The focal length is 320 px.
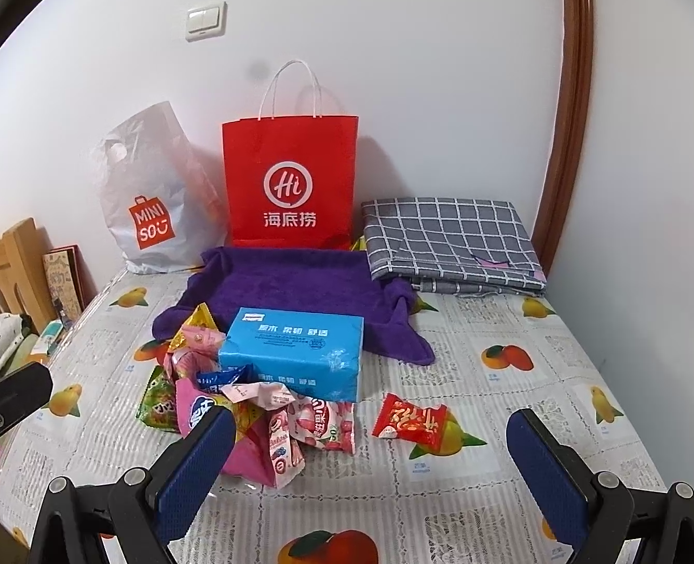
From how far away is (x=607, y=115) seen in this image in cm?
43.3

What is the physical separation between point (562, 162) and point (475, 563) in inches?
30.20

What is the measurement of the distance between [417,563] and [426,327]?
0.323m

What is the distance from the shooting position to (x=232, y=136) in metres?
0.477

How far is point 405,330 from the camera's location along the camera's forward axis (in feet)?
1.298

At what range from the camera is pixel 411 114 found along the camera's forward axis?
585mm

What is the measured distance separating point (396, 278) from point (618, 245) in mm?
455

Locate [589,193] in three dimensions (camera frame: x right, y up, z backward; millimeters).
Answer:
(518, 211, -532)

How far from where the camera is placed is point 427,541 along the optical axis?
19.9 cm

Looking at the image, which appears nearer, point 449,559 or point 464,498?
point 449,559

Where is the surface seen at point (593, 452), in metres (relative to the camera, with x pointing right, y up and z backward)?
(0.283, -0.190, -0.247)

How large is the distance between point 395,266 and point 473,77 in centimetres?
45.2

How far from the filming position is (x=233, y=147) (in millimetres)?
486

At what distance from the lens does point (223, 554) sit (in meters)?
0.180

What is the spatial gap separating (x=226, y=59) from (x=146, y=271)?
1.519 ft

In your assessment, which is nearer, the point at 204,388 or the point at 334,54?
the point at 204,388

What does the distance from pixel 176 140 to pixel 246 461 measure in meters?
0.513

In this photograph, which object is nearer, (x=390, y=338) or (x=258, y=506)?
(x=258, y=506)

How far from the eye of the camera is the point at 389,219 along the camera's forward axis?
0.619m

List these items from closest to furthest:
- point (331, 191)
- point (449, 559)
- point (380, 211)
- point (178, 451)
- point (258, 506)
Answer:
point (178, 451) < point (449, 559) < point (258, 506) < point (331, 191) < point (380, 211)

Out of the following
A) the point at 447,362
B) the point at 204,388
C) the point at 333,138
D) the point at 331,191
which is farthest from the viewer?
the point at 331,191

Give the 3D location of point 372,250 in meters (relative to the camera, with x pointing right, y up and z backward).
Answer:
(0.043, 0.053, -0.541)

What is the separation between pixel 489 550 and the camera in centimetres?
18.3
